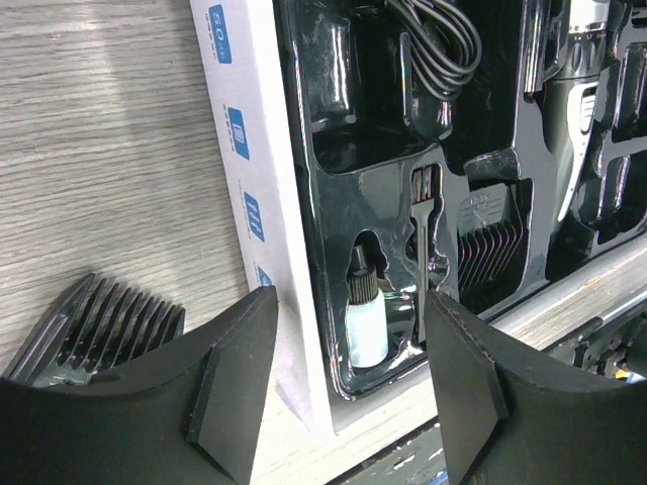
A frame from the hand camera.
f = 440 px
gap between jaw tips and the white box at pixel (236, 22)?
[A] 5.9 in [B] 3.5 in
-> B
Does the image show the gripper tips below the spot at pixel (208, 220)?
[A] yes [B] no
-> A
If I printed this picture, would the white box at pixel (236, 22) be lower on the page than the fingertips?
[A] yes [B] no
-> B
